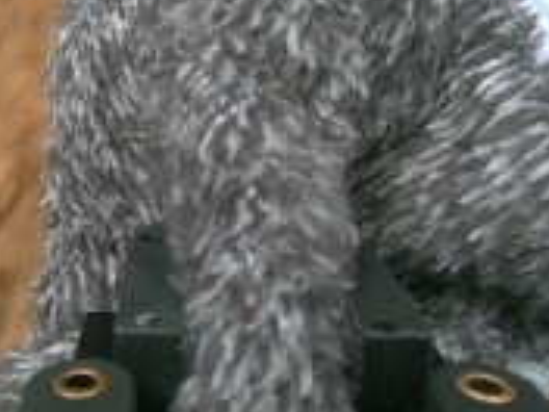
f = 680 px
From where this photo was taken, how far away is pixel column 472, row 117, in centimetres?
approx. 10.2 cm
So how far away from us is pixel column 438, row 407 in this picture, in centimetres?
approx. 7.0 cm
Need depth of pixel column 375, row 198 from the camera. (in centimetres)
approx. 10.1 cm
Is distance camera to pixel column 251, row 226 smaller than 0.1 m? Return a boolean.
true
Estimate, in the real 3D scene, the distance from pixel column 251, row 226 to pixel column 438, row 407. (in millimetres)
approx. 27 mm
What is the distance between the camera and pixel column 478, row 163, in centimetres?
approx. 9.9 cm
